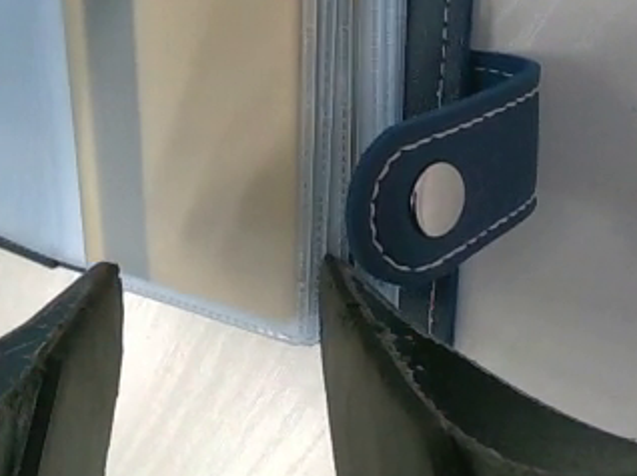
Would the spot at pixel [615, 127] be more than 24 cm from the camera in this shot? no
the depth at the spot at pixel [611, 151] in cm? 12.8
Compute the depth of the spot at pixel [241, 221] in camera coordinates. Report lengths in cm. 15.2
